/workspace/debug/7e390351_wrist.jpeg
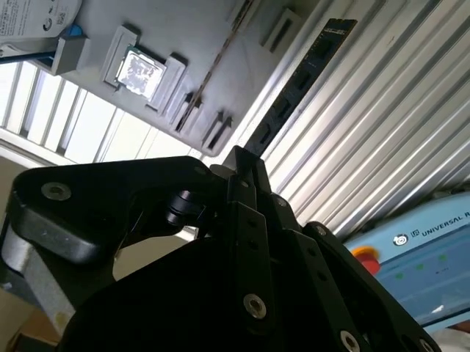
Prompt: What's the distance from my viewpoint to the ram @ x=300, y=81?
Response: 141 millimeters

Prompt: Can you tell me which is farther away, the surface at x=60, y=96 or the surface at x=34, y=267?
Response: The surface at x=60, y=96

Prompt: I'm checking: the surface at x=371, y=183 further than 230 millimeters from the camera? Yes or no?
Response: Yes

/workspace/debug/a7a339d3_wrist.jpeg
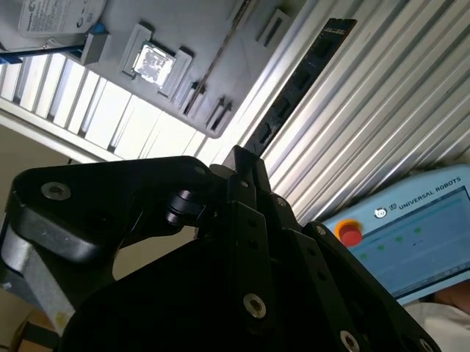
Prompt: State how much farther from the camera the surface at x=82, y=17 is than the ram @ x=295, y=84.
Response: 115 millimeters

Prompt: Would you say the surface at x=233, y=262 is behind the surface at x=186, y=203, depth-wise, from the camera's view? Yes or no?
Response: No

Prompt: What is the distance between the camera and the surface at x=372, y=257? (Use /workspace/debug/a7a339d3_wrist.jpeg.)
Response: 426 millimeters

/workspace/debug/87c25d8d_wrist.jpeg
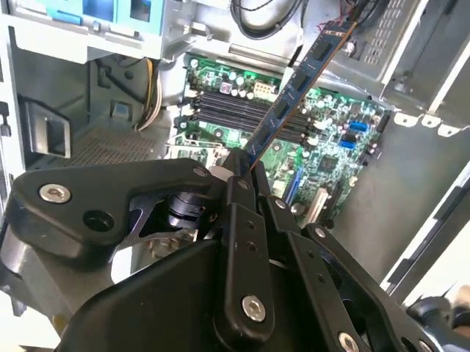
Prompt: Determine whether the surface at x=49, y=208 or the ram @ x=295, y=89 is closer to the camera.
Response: The surface at x=49, y=208

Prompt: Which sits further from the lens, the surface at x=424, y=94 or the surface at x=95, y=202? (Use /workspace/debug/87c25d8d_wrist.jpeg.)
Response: The surface at x=424, y=94

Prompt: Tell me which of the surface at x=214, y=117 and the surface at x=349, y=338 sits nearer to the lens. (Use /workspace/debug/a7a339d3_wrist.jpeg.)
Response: The surface at x=349, y=338

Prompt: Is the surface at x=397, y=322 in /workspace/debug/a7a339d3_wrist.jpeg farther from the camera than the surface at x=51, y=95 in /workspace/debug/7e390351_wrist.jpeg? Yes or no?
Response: No

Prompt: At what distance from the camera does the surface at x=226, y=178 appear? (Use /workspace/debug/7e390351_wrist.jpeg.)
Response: 121 millimeters

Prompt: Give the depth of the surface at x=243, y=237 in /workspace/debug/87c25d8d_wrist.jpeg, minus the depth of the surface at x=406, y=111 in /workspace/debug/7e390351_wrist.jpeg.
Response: -218 millimeters

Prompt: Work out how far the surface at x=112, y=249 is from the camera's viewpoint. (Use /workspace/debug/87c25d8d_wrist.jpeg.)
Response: 67 millimeters

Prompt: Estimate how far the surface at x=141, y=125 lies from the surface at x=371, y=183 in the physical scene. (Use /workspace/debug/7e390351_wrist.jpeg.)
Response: 270 millimeters

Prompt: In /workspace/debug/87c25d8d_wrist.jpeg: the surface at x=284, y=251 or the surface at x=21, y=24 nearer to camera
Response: The surface at x=284, y=251

